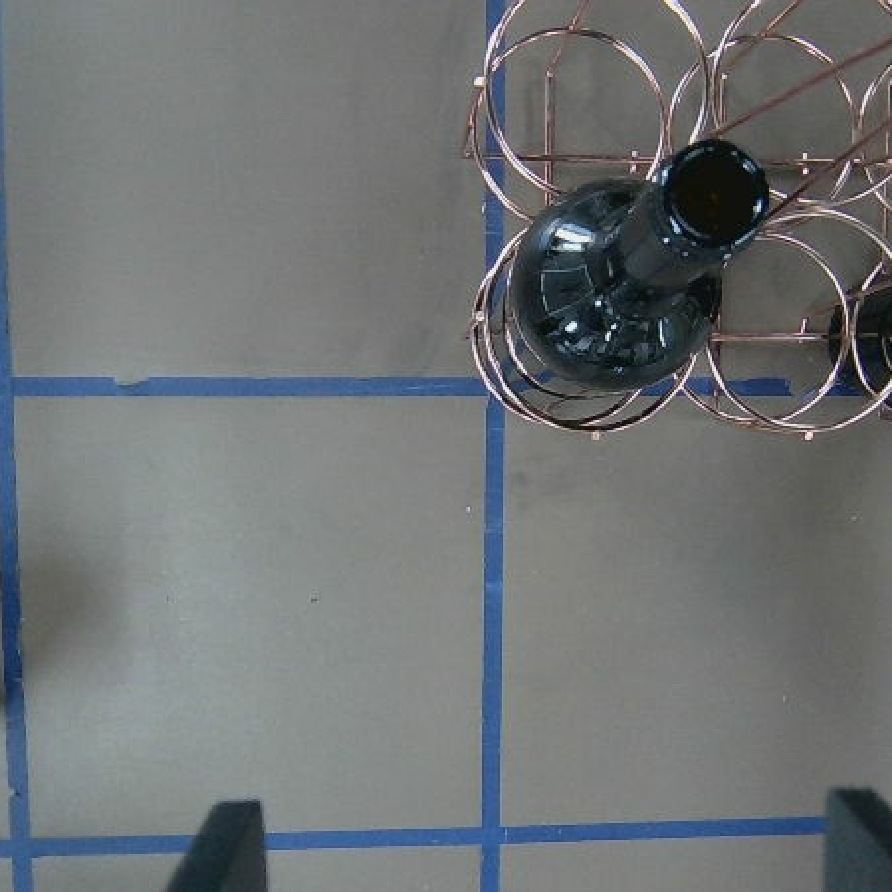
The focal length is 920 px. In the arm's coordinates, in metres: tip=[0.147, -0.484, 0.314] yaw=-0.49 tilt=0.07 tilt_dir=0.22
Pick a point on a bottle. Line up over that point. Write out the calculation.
Bottle: pixel (617, 266)
Going straight down, the gripper lands at: (463, 561)
Gap right in the image ~ 0.039 m
Gap up in the image ~ 0.115 m
Image right, in the arm's axes = (cos(yaw), sin(yaw)) = (cos(-0.49), sin(-0.49)) = (0.882, -0.471)
Image up, in the arm's axes = (-sin(yaw), cos(yaw)) = (0.471, 0.882)
Move = gap right * image right + gap up * image up = 0.039 * (0.882, -0.471) + 0.115 * (0.471, 0.882) = (0.089, 0.083) m
Goal = tip + move = (0.147, -0.484) + (0.089, 0.083) = (0.236, -0.401) m
Length of the move = sqrt(0.089**2 + 0.083**2) = 0.122 m
Lined up before moving (within 0.02 m)? 0.122 >= 0.02, so no
